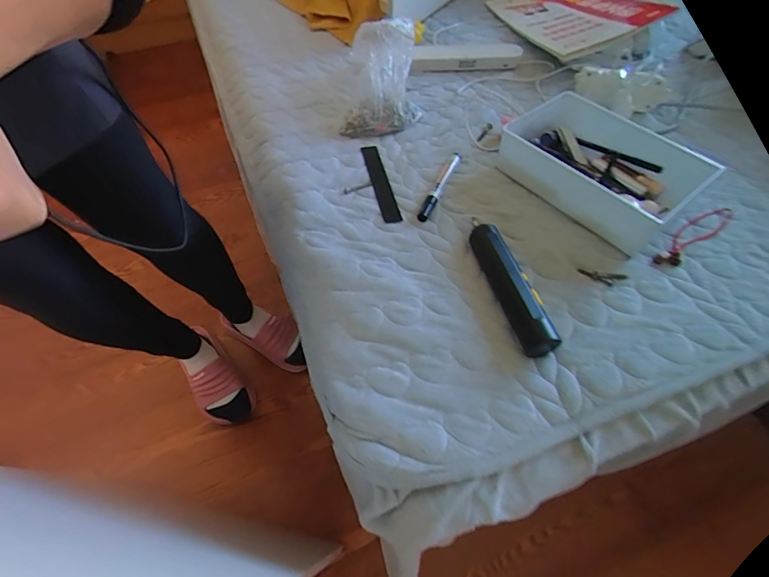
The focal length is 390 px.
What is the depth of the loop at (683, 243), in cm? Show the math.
Edge pixels: (656, 265), (727, 208)
Physical size across the line of sight ≈ 11.3 cm
Size in pixels = √((727 − 656)² + (265 − 208)²) = 91 px
Distance from the camera = focal length × physical size / size in pixels = 390 × 11.3 / 91 = 48.4 cm
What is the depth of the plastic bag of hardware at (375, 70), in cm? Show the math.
Edge pixels: (380, 19), (380, 136)
Physical size across the line of sight ≈ 17.9 cm
Size in pixels = 136 − 19 = 117 px
Distance from the camera = focal length × physical size / size in pixels = 390 × 17.9 / 117 = 59.7 cm
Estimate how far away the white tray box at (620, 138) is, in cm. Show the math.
Edge pixels: (517, 117), (672, 218)
Physical size across the line of sight ≈ 24.8 cm
Size in pixels = √((672 − 517)² + (218 − 117)²) = 185 px
Distance from the camera = focal length × physical size / size in pixels = 390 × 24.8 / 185 = 52.3 cm
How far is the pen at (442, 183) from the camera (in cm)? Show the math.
Edge pixels: (458, 153), (420, 221)
Physical size across the line of sight ≈ 10.3 cm
Size in pixels = √((458 − 420)² + (221 − 153)²) = 78 px
Distance from the camera = focal length × physical size / size in pixels = 390 × 10.3 / 78 = 51.5 cm
